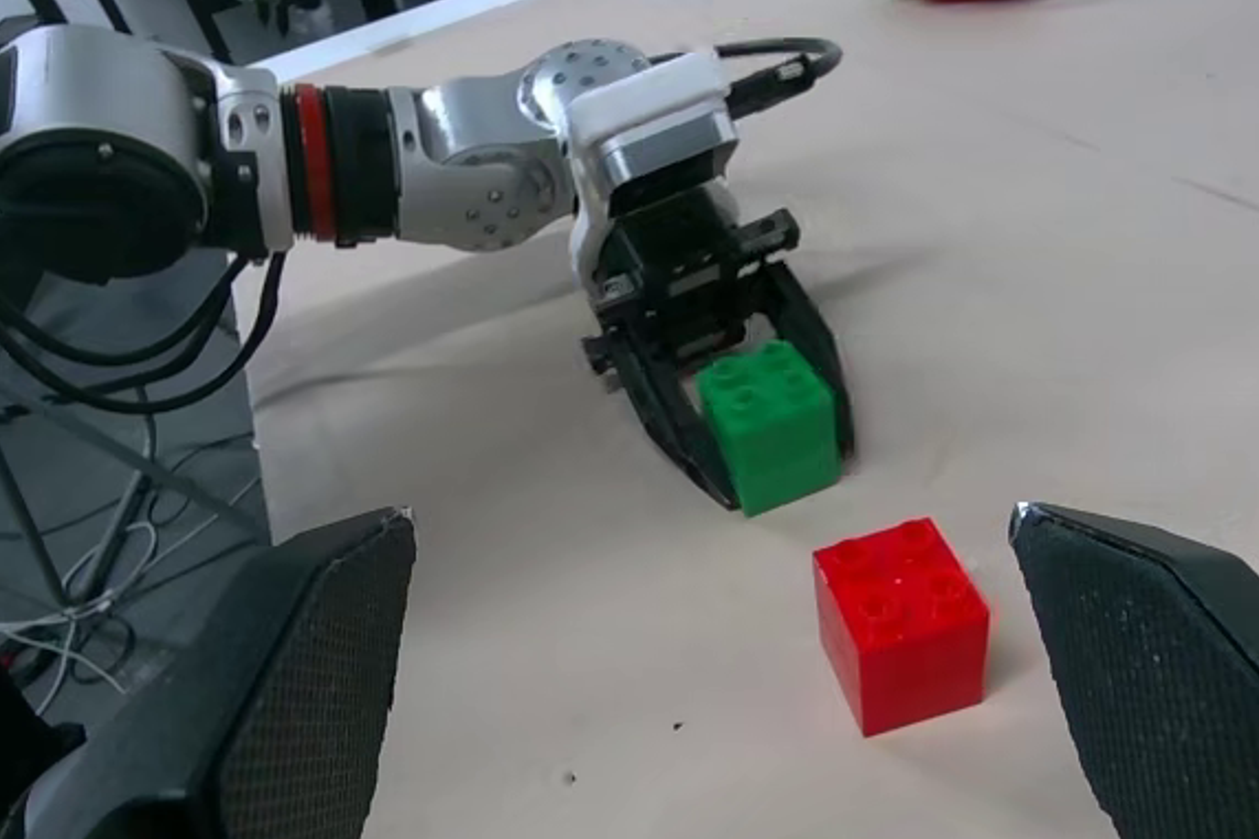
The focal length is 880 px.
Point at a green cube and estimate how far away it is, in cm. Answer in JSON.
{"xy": [767, 406], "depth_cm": 24.6}
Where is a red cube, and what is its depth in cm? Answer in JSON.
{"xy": [903, 617], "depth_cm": 18.5}
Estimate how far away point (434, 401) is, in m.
0.345
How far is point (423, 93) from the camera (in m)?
0.325
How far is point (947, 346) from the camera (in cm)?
30.2
